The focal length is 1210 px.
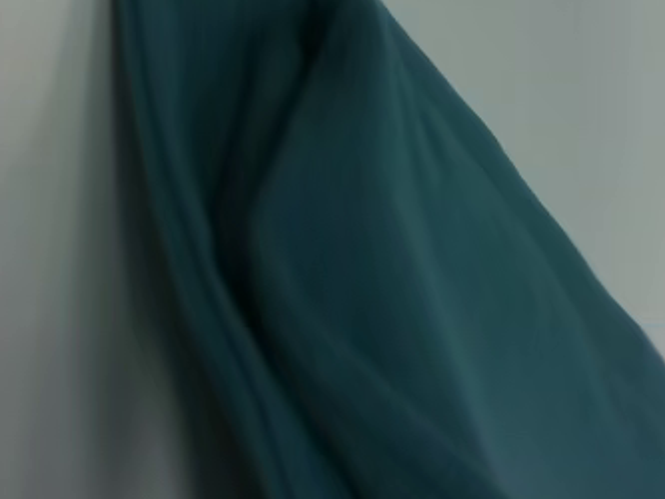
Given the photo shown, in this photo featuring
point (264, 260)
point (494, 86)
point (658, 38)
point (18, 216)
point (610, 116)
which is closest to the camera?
point (18, 216)

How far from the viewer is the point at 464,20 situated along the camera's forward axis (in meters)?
0.391

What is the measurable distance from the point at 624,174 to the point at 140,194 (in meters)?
0.375

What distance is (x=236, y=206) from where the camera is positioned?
8.93 inches

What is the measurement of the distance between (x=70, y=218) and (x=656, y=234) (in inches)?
17.15

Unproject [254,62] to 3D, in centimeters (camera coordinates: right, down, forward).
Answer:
(-1.6, -3.8, 24.7)

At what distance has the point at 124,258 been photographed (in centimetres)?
20.4

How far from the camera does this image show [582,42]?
0.532m

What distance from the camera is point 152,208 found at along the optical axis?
0.699 feet

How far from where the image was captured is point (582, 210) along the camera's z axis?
1.549 feet

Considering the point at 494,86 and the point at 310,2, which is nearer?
the point at 310,2

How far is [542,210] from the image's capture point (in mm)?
401

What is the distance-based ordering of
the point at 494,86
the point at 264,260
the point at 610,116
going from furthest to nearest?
the point at 610,116
the point at 494,86
the point at 264,260

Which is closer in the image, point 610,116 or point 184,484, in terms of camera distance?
point 184,484

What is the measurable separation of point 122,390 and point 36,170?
3.8cm

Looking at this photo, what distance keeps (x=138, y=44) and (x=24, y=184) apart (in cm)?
4.3

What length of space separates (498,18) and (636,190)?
0.552ft

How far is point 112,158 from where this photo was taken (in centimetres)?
20.7

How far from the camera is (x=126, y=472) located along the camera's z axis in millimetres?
194

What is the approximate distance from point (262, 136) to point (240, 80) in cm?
1.3

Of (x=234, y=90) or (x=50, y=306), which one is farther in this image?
(x=234, y=90)

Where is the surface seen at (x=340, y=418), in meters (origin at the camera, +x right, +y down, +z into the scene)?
(0.001, 0.030, 0.223)

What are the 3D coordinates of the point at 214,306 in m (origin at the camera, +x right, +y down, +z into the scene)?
(-0.021, 0.010, 0.212)
